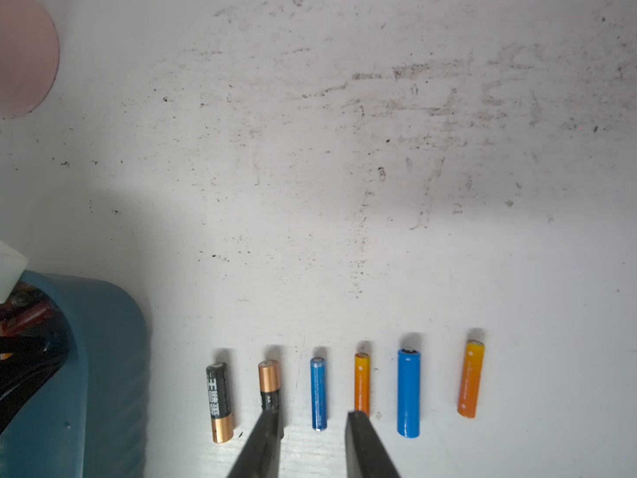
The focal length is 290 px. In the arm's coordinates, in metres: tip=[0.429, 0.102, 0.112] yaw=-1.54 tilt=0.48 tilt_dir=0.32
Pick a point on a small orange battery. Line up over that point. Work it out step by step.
Small orange battery: pixel (475, 351)
Going straight down, the gripper lands at: (330, 339)
Error right in the image ≈ 0.090 m
Error up in the image ≈ -0.002 m
Image right, in the arm's axes = (cos(yaw), sin(yaw)) = (cos(-1.54), sin(-1.54)) = (0.031, -1.000)
Image up, in the arm's axes = (-sin(yaw), cos(yaw)) = (1.000, 0.031)
Move = error right × image right + error up × image up = 0.090 × (0.031, -1.000) + (-0.002) × (1.000, 0.031) = (0.001, -0.090) m
New position = tip + move = (0.429, 0.102) + (0.001, -0.090) = (0.430, 0.012) m
Length of the move = √(0.001² + (-0.090)²) = 0.090 m
Lined up before the move (within 0.02 m)? 0.090 ≥ 0.02, so no
